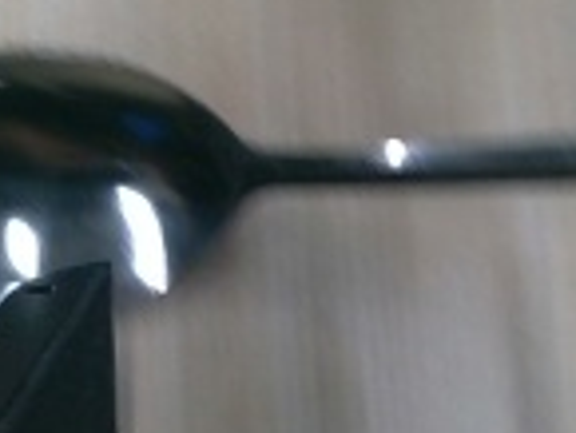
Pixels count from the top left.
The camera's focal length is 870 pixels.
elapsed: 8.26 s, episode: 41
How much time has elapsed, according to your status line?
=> 8.26 s
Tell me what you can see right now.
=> A shiny, dark-looking metal spoon lies on a pale beige-grey surface, with a dark angular piece, likely part of the gripper, at the lower left.
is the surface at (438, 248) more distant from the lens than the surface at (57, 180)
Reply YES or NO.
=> YES
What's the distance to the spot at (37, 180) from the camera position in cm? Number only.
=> 9.6
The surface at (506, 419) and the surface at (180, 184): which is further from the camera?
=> surface at (506, 419)
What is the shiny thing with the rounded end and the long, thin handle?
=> It is a metal spoon.
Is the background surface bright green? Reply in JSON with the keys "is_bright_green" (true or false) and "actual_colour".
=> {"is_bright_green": false, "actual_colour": "pale beige-grey"}
